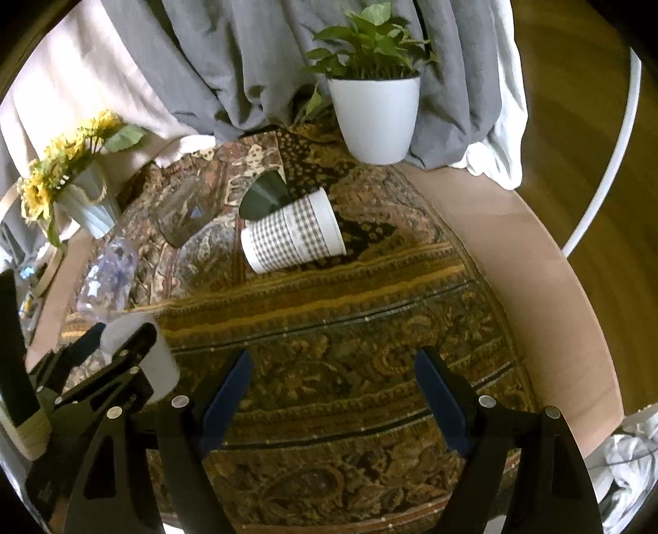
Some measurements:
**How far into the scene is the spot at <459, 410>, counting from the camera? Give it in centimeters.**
6.7 centimeters from the camera.

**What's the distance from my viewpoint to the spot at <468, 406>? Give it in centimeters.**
6.8 centimeters, roughly.

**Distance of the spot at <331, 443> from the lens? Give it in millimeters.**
It's 170 millimeters away.

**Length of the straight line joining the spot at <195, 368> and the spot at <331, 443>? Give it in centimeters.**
Close to 14.9 centimeters.

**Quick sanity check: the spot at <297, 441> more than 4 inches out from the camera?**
yep

